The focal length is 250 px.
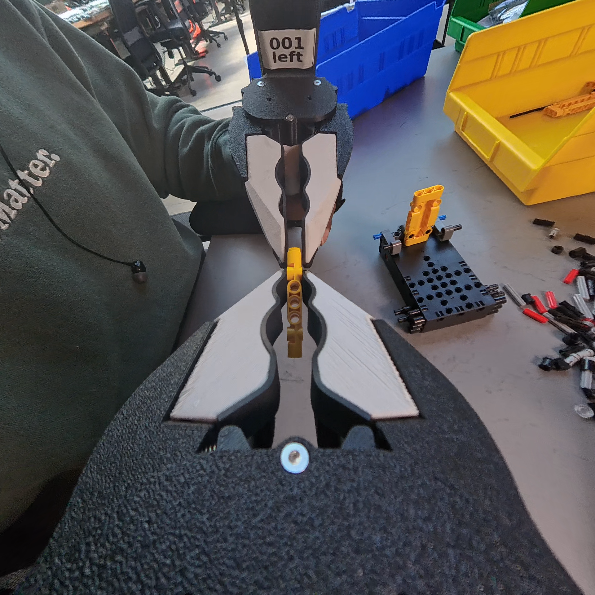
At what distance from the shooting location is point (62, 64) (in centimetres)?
22.4

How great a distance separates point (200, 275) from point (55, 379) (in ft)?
0.592

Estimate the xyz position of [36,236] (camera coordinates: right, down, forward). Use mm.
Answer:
(-184, -43, 176)

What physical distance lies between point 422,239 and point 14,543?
399 millimetres

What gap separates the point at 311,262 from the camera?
6.32 inches

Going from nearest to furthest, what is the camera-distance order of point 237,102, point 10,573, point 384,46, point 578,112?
point 10,573, point 578,112, point 384,46, point 237,102

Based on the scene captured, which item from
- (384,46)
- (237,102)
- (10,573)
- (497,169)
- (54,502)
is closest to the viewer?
(54,502)

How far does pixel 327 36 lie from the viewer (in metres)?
0.518

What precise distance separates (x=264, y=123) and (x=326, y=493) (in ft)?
0.720

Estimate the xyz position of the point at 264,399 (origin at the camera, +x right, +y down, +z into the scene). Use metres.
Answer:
(-0.009, 0.028, 0.069)

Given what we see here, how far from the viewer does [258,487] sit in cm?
4.7

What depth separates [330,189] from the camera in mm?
167

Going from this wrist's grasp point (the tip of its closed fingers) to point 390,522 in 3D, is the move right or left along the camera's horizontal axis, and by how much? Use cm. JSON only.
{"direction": "right", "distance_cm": 1.6}

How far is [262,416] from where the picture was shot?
0.236 feet

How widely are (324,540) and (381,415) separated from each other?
0.098 feet

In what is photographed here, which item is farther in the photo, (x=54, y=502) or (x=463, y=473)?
(x=54, y=502)

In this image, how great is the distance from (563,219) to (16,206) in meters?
0.467

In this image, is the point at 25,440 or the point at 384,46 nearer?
the point at 25,440

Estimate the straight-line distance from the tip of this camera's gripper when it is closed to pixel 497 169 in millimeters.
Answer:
310

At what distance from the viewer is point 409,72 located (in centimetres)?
45.9

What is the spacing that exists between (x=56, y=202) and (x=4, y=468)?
18.0 cm

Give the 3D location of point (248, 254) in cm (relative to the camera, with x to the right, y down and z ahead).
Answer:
(-6.4, -5.7, 32.7)

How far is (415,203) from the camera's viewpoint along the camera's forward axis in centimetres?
20.7

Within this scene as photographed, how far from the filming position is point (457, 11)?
48.1cm

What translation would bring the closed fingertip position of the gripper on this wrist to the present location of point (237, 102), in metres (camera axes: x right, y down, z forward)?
(-0.626, -2.032, 2.465)

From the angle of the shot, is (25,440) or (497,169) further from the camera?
(497,169)

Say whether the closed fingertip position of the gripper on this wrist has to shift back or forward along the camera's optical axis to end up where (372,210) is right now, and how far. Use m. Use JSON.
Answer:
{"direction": "forward", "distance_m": 0.167}
